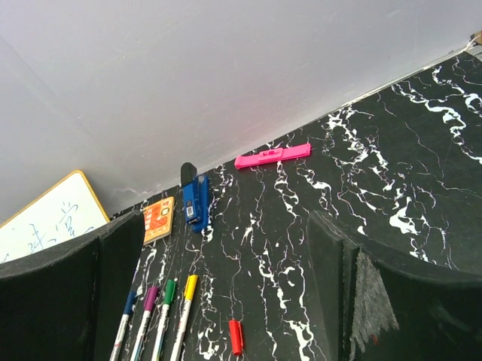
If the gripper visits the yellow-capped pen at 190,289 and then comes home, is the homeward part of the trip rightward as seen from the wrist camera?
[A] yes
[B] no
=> [A] yes
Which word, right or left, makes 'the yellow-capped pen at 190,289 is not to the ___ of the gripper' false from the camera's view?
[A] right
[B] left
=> [B] left
